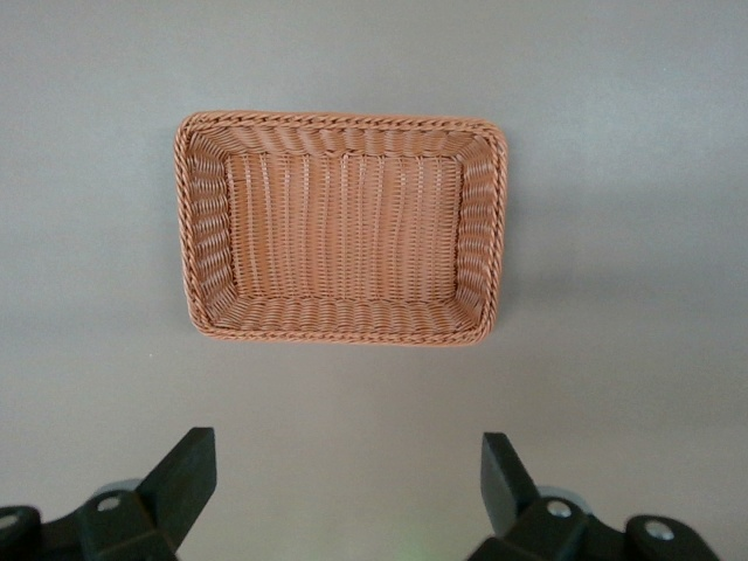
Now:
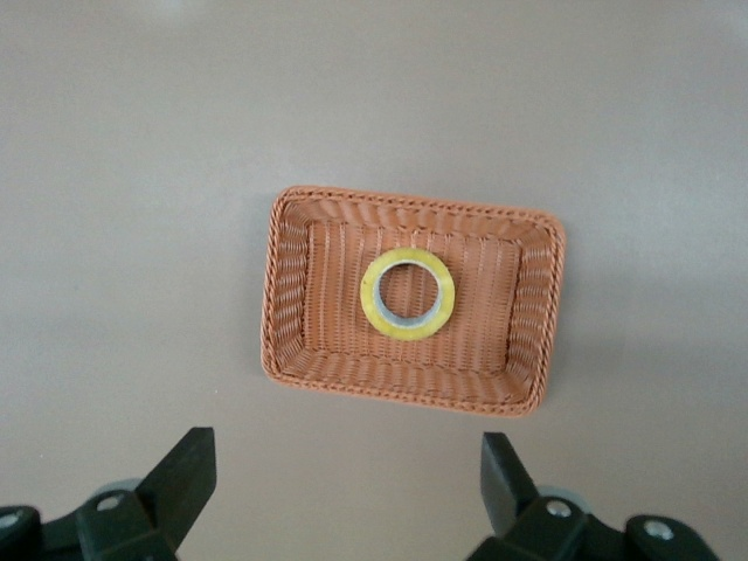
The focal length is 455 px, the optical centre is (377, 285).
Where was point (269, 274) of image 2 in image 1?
[183, 218]
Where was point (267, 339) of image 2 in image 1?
[192, 292]
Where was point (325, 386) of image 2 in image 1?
[264, 335]
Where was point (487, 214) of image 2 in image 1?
[420, 127]
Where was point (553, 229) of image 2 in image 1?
[493, 138]
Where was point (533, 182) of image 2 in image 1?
[469, 89]
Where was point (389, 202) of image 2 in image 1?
[309, 123]
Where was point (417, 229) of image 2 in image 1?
[347, 153]
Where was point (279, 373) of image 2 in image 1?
[212, 327]
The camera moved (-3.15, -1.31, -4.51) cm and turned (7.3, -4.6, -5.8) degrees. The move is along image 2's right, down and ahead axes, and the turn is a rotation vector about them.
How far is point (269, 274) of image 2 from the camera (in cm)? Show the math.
In image 1: (183, 218)
Lens distortion: small
Without the rotation = (183, 218) rotated by (-7.3, 4.6, 5.8) degrees = (231, 261)
Shift in x = 231 - 269 = -38 px
Pixels from centre = 231 - 377 = -146 px
Depth = (focal length * move right - pixels from centre * move ahead) / shift = (455 * (-3.15) - (-146) * (-4.51)) / (-38) = (-1433.25 - 658.46) / (-38) = -2091.71 / (-38) = 55.0 cm
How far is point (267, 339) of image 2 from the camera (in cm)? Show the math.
In image 1: (192, 292)
Lens distortion: small
Without the rotation = (192, 292) rotated by (-7.3, 4.6, 5.8) degrees = (229, 333)
Shift in x = 229 - 267 = -38 px
Pixels from centre = 229 - 377 = -148 px
Depth = (focal length * move right - pixels from centre * move ahead) / shift = (455 * (-3.15) - (-148) * (-4.51)) / (-38) = (-1433.25 - 667.48) / (-38) = -2100.73 / (-38) = 55.3 cm
